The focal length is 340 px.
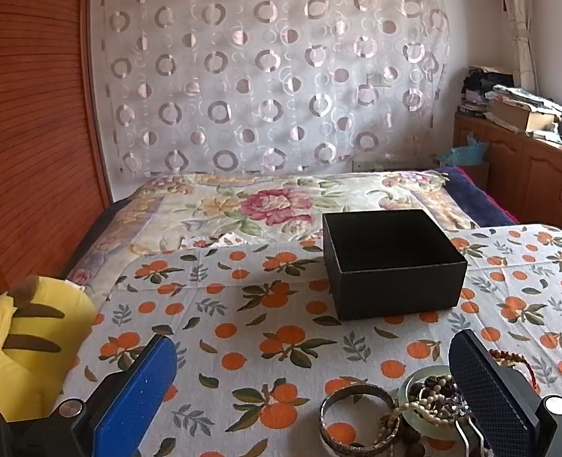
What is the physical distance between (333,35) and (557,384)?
2.139m

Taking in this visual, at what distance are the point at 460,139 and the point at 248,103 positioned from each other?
144.9 centimetres

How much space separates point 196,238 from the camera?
104.3 centimetres

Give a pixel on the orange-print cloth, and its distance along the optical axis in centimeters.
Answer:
(258,361), 27.6 centimeters

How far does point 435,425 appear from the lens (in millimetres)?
181

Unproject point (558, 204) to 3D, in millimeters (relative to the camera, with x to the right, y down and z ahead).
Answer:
(1306, -127, 1218)

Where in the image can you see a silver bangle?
(357, 420)

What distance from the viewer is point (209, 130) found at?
82.64 inches

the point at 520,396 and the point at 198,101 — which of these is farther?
the point at 198,101

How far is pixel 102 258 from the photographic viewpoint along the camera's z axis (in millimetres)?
837

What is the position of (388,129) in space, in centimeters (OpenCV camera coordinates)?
(70.4, -66.3, 211.9)

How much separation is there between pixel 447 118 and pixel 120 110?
2.225m

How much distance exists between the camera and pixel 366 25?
5.985 feet

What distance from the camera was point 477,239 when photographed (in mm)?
429

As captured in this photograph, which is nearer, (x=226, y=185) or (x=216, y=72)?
(x=226, y=185)

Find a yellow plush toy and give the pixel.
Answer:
(16, 361)

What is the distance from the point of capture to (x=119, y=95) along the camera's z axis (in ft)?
6.375

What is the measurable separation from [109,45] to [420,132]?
7.132 ft

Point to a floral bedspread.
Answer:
(270,201)

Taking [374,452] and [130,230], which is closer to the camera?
[374,452]

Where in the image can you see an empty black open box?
(391,262)

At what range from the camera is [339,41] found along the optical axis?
6.169 ft
